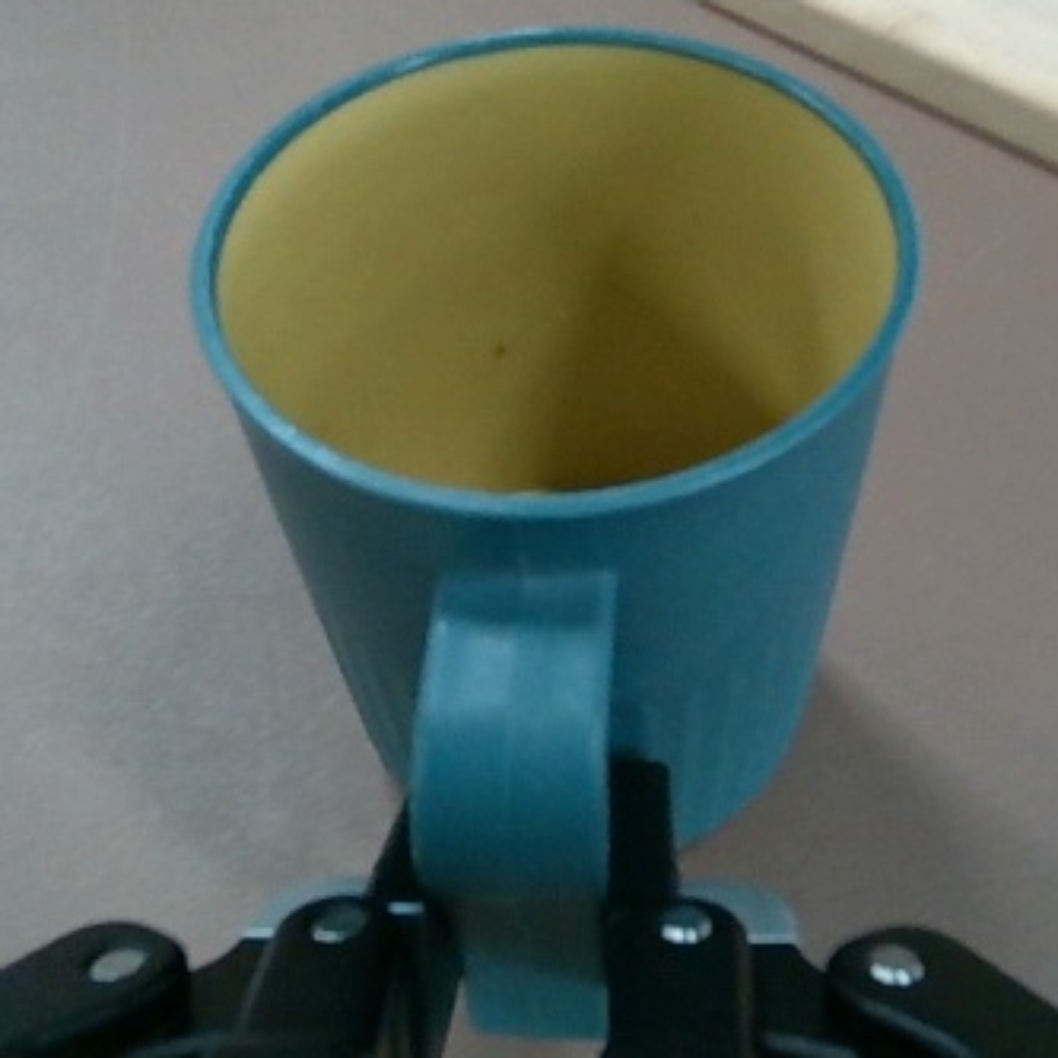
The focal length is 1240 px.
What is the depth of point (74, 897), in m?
0.193
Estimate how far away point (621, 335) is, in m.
0.187
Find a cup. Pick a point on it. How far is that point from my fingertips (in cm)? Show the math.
Where the fingertips would meet: at (539, 882), depth ≈ 16.4 cm
Cup: at (554, 300), depth ≈ 18.3 cm
Ahead = object depth - fingertip depth = 18.3 - 16.4 = 1.9 cm
Right of the fingertips ≈ 0.1 cm
Down from the fingertips ≈ -8.0 cm
Total distance = √(ahead² + right² + down²) = √(1.9² + 0.1² + (-8.0)²) = 8.2 cm
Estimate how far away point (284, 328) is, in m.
0.149
